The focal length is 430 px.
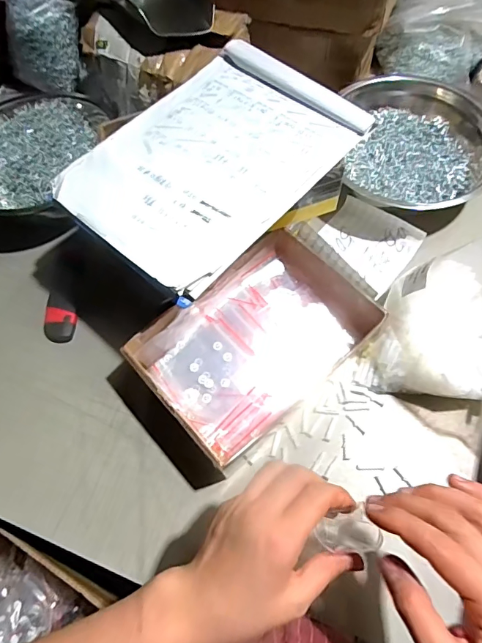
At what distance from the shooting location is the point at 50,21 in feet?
2.183

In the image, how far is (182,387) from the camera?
1.658 feet

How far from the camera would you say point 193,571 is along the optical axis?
30.9 centimetres

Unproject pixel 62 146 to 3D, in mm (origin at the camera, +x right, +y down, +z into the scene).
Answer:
(-268, -263, 646)

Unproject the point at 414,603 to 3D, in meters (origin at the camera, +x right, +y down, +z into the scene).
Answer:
(0.109, 0.177, 0.271)

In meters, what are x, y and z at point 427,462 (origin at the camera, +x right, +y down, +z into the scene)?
(0.207, 0.156, 0.478)

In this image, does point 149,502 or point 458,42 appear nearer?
point 149,502

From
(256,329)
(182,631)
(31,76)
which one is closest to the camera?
(182,631)

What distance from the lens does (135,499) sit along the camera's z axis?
0.479 m

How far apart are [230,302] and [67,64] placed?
51.2 centimetres

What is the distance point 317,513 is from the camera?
306 millimetres

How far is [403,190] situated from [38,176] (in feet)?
1.743

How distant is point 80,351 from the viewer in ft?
1.797

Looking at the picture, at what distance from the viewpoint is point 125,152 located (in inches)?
18.86

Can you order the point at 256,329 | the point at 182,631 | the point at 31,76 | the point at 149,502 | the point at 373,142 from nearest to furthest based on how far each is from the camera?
the point at 182,631
the point at 149,502
the point at 256,329
the point at 373,142
the point at 31,76

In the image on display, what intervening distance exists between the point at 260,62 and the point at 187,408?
16.79 inches

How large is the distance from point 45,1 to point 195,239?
554 mm

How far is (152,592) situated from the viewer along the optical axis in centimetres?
30.8

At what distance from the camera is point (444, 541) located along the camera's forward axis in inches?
10.57

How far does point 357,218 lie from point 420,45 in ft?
1.033

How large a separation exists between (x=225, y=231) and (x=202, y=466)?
0.258 m

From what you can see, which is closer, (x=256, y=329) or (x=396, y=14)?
(x=256, y=329)

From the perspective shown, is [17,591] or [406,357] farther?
[17,591]
